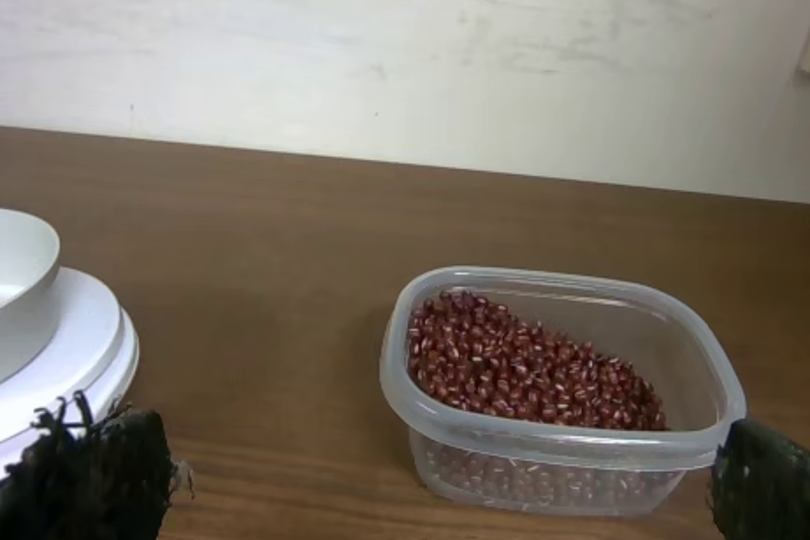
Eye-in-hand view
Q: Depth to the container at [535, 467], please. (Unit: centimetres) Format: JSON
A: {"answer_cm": 24.3}
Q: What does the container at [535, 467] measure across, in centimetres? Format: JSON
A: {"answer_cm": 15.5}
